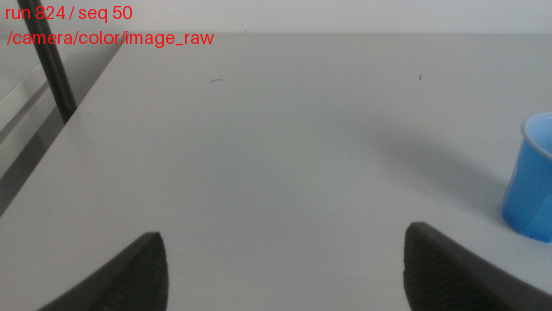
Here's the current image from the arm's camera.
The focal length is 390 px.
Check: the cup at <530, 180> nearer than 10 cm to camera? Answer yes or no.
no
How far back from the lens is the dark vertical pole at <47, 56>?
It's roughly 39.2 cm from the lens.
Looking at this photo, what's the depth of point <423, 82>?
The camera is 48.6 cm from point <423, 82>.
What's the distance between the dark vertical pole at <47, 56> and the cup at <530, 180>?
roughly 43.9 cm
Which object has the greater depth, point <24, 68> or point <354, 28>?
Point <354, 28> lies farther out.
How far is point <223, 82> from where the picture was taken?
48.3 cm.
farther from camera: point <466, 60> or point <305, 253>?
Probably point <466, 60>.
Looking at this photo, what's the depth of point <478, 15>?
That's 59.2 cm.
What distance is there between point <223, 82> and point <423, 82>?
Somewhere around 24.8 cm.
